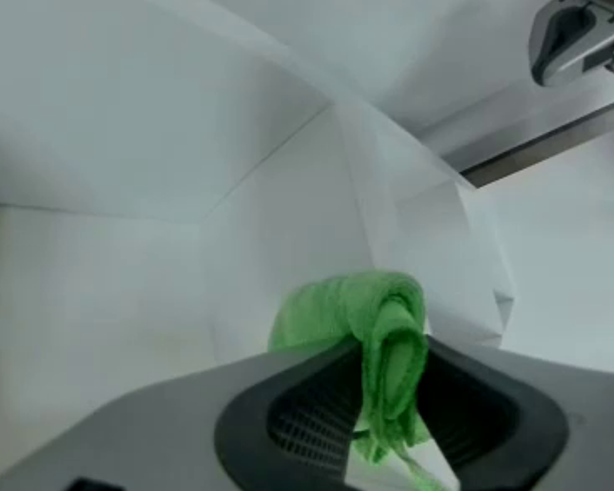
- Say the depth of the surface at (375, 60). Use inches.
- 17.5 inches.
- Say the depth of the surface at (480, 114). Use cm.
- 59.6 centimeters.
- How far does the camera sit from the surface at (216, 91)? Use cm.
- 14.4 centimeters.
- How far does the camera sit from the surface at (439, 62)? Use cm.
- 43.3 centimeters.
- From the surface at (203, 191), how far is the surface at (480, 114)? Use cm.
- 80.7 centimeters.
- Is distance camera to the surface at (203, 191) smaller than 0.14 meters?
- Nope.
